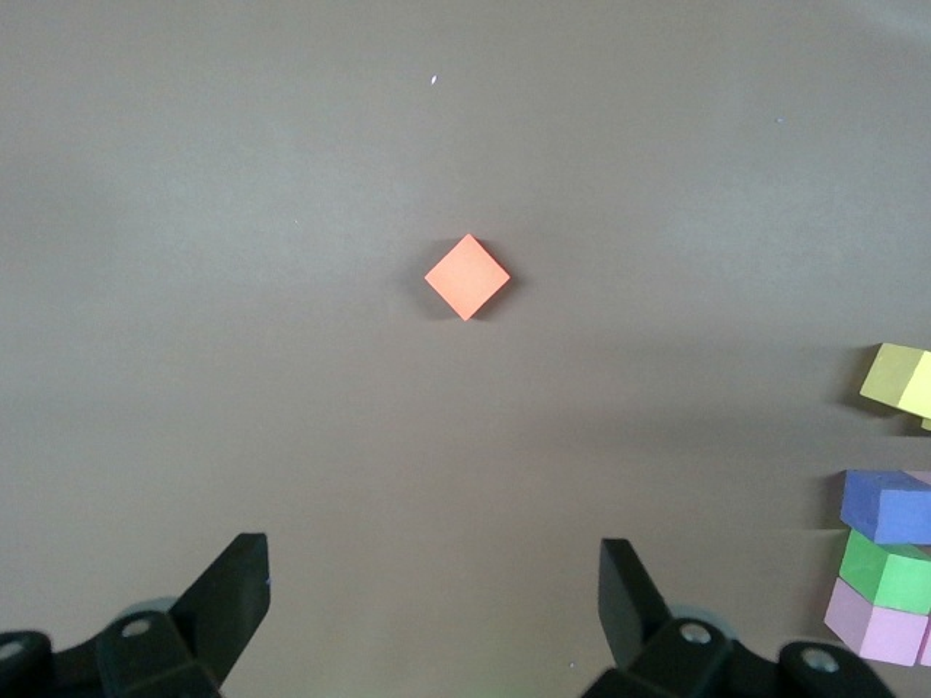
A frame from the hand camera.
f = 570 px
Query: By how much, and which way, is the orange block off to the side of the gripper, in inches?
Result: 0.3 right
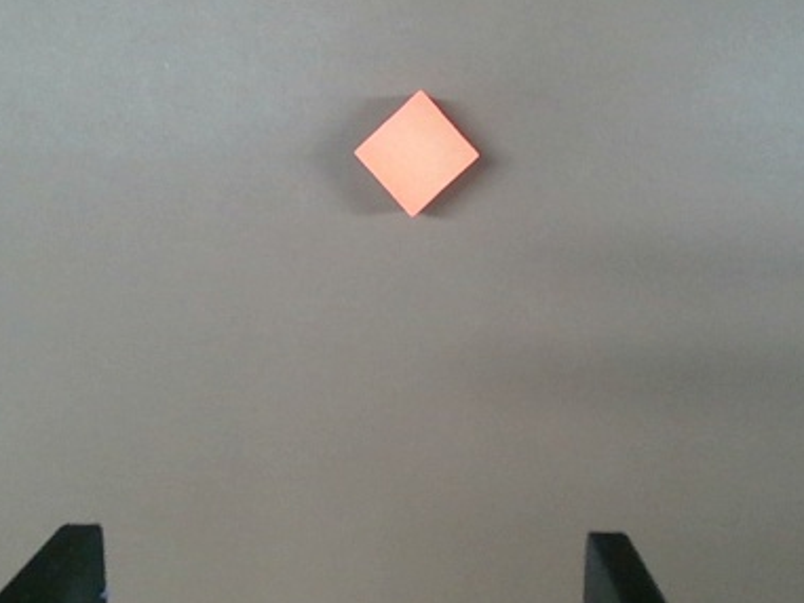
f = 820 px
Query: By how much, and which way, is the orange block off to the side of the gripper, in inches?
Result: 0.9 right
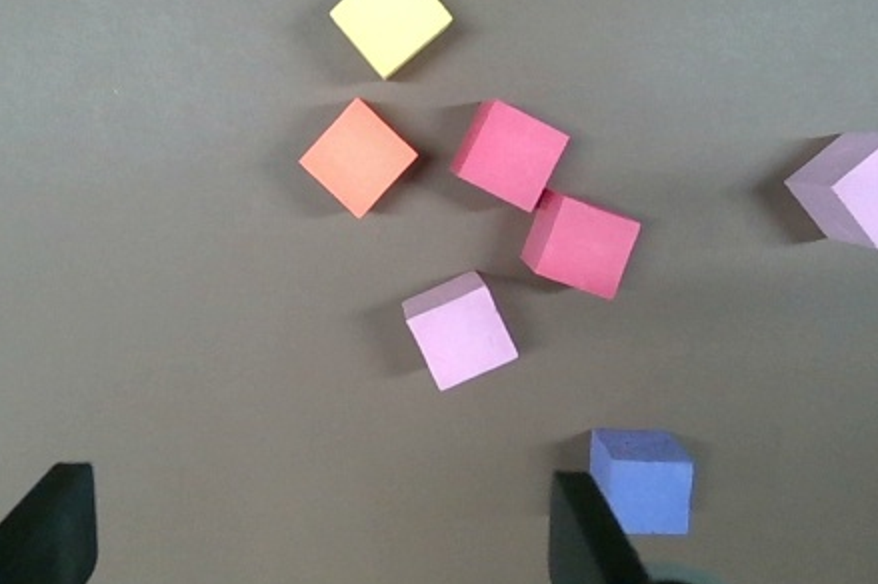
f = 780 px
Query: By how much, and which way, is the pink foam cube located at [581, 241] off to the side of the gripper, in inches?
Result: 6.3 right
